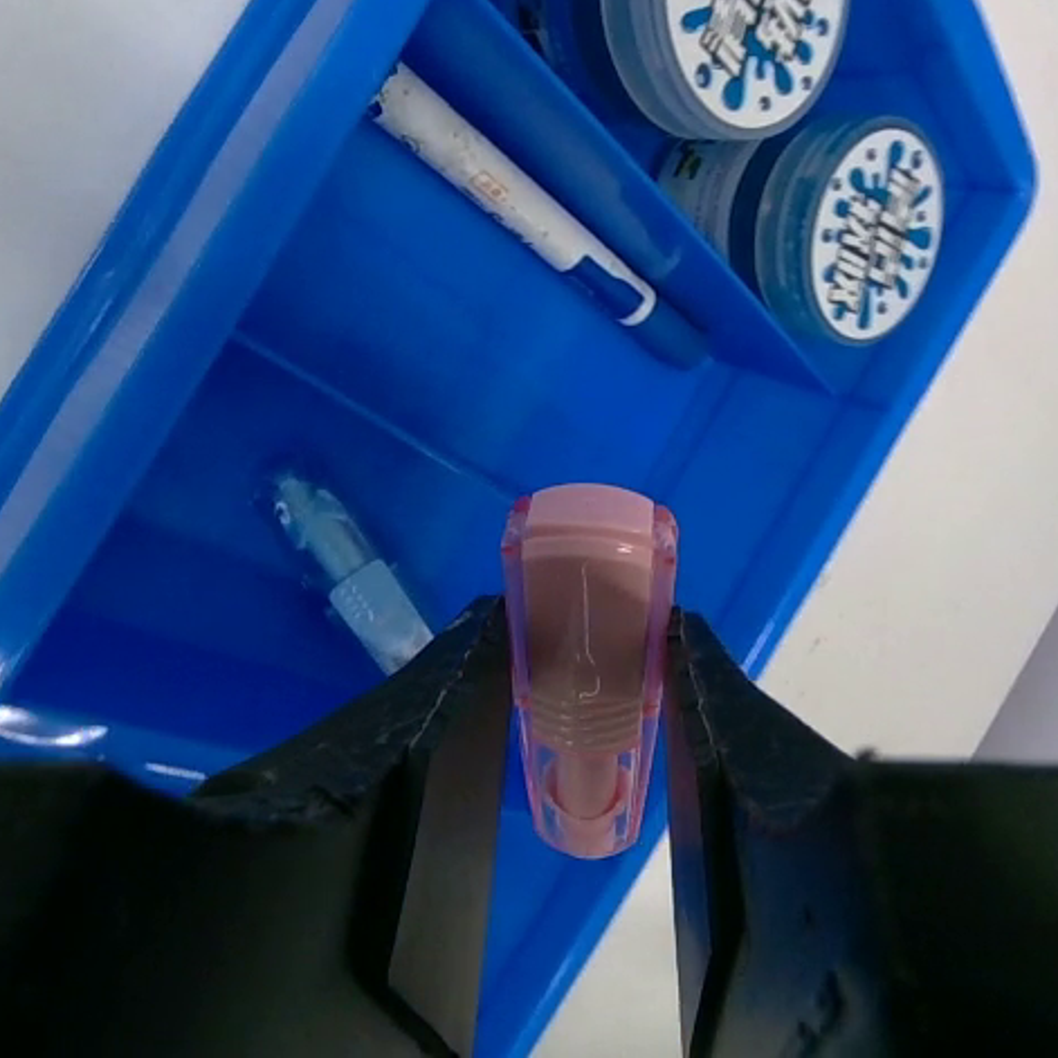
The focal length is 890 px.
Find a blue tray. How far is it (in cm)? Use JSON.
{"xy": [290, 293], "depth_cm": 22.6}
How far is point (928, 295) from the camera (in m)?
0.277
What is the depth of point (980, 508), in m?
0.510
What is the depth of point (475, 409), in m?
0.272
